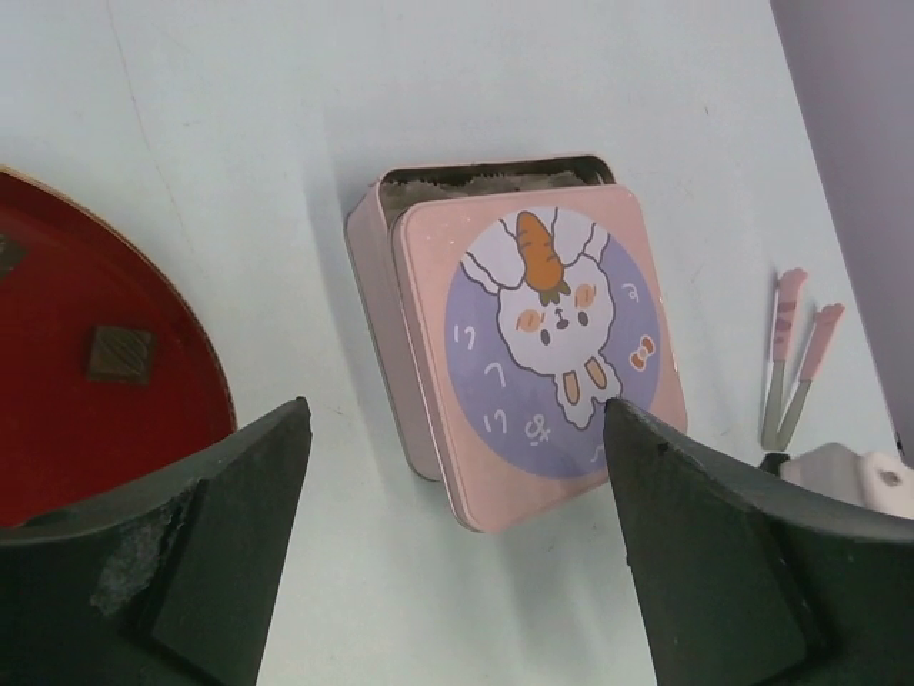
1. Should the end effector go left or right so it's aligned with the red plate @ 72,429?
Left.
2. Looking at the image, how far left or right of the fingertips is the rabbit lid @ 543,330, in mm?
Right 49 mm.
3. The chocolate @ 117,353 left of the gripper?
Yep.
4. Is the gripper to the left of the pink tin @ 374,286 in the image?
Nope.
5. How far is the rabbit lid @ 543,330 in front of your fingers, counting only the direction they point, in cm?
Around 13 cm.
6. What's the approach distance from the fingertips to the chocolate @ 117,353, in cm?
Around 9 cm.
